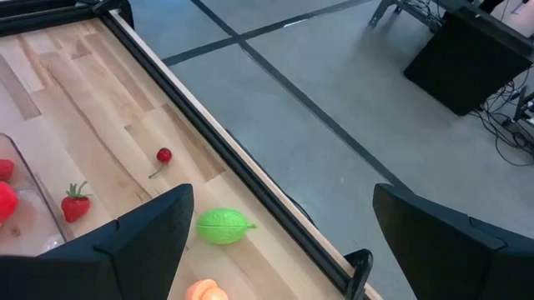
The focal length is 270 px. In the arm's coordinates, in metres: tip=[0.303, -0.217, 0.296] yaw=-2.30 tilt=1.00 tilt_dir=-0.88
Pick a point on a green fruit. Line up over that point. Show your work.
Green fruit: at (223, 225)
Spot straight below the gripper: (220, 297)
Gap right in the image: about -0.008 m
Gap up in the image: about 0.080 m
Image right, in the arm's axes = (cos(yaw), sin(yaw)) = (cos(-2.30), sin(-2.30)) = (-0.666, -0.746)
Image up, in the arm's axes = (-sin(yaw), cos(yaw)) = (0.746, -0.666)
Move = gap right * image right + gap up * image up = -0.008 * (-0.666, -0.746) + 0.080 * (0.746, -0.666) = (0.065, -0.047) m
Goal = tip + move = (0.303, -0.217) + (0.065, -0.047) = (0.368, -0.264) m
Length of the move = sqrt(0.065^2 + (-0.047)^2) = 0.080 m
Lined up before the move (within 0.02 m)? 0.080 >= 0.02, so no
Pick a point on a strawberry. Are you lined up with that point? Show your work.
Strawberry: at (75, 203)
Spot straight below the gripper: (220, 297)
Gap right in the image: about -0.197 m
Gap up in the image: about 0.095 m
Image right, in the arm's axes = (cos(yaw), sin(yaw)) = (cos(-2.30), sin(-2.30)) = (-0.666, -0.746)
Image up, in the arm's axes = (-sin(yaw), cos(yaw)) = (0.746, -0.666)
Move = gap right * image right + gap up * image up = -0.197 * (-0.666, -0.746) + 0.095 * (0.746, -0.666) = (0.202, 0.084) m
Goal = tip + move = (0.303, -0.217) + (0.202, 0.084) = (0.505, -0.133) m
Length of the move = sqrt(0.202^2 + 0.084^2) = 0.219 m
Lined up (within 0.02 m)? 0.219 >= 0.02, so no
